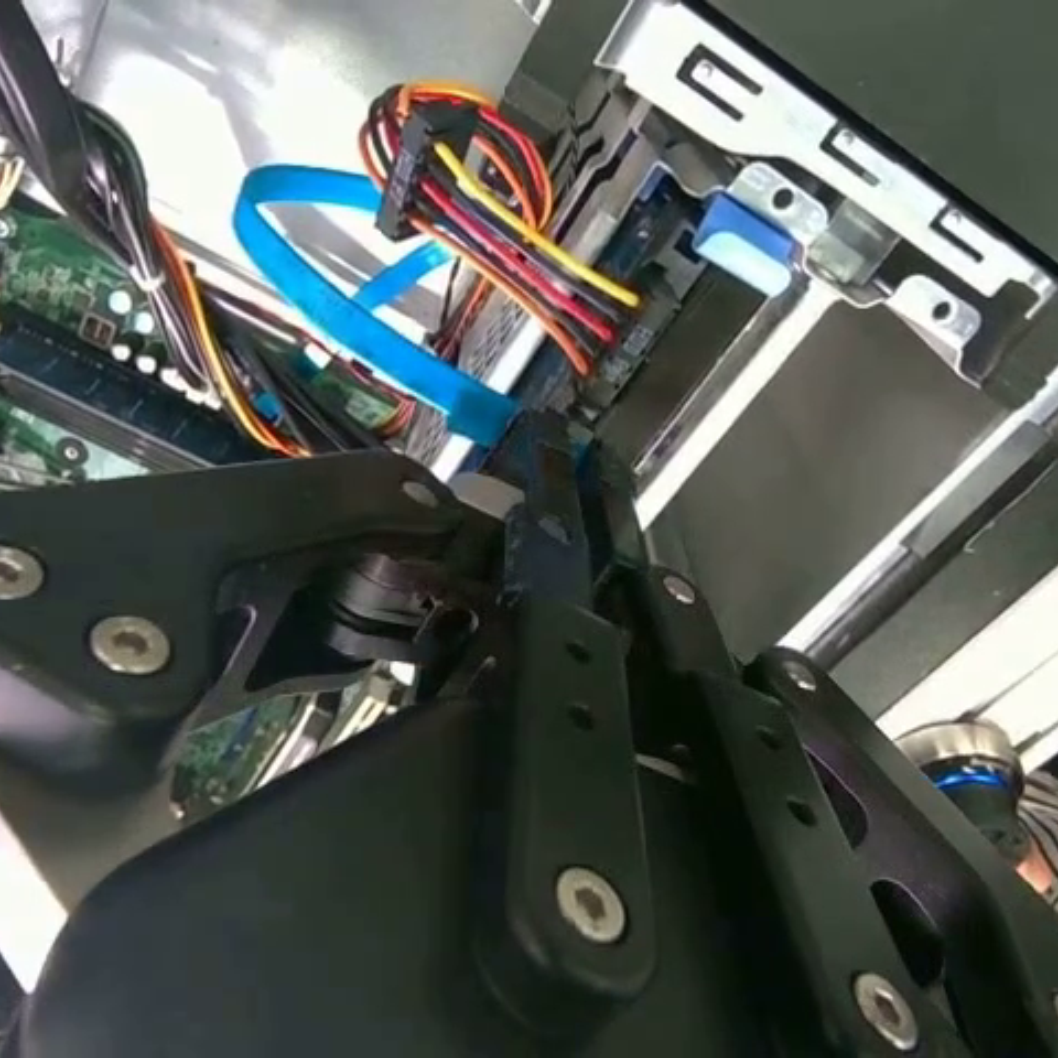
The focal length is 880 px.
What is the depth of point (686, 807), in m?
0.088
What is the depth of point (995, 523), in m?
0.157
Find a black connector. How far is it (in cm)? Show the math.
Position in the image: (433, 122)
Edges: (387, 233), (452, 103)
Apparent size = sqrt((452 - 387)**2 + (233 - 103)**2) = 145 px
True size ~ 2.4 cm
Distance from the camera = focal length * true size / apparent size = 880 * 2.4 / 145 = 14.6 cm
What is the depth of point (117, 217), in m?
0.224
